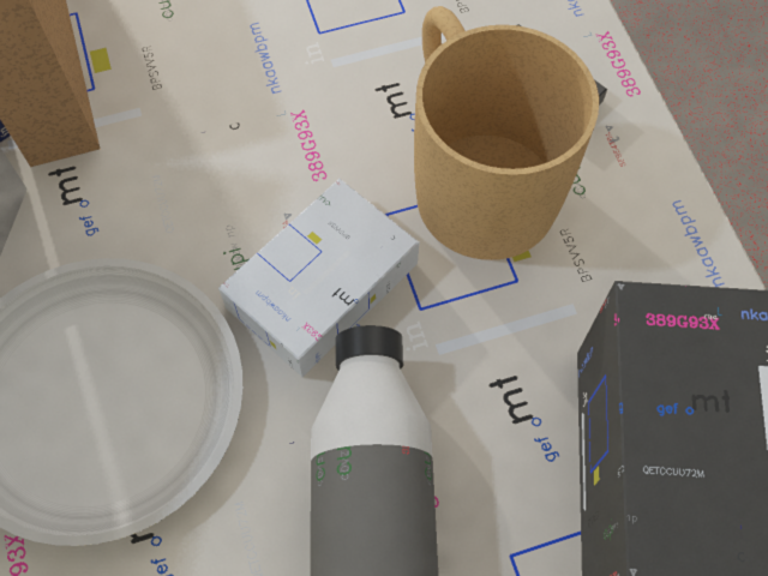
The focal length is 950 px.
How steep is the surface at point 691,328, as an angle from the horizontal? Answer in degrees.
0
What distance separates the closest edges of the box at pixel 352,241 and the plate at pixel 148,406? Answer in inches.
0.2
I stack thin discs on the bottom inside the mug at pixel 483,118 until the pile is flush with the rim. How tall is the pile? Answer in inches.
3.1
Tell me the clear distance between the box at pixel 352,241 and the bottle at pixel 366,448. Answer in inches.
0.2
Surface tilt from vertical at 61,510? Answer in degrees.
70
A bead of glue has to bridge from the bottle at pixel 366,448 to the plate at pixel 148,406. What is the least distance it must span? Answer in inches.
1.4
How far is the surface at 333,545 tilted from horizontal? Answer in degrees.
38
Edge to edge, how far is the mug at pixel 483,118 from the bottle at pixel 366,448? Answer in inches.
2.4
